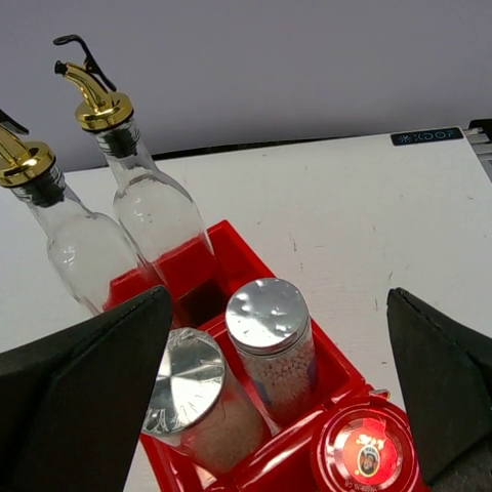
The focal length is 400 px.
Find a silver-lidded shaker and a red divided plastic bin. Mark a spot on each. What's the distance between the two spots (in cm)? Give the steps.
Silver-lidded shaker: pixel (267, 317), depth ≈ 27.4 cm
Red divided plastic bin: pixel (280, 465), depth ≈ 28.1 cm
Gap in the image plane ≈ 10.6 cm
Depth gap = 28.1 - 27.4 = 0.7 cm
Total distance = √(gap in the image plane² + depth gap²) = √(10.6² + 0.7²) = 10.6 cm
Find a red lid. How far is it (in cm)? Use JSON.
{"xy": [362, 448], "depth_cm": 22.4}
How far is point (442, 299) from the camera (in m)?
0.44
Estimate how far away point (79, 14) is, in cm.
54.6
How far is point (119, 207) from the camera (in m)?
0.30
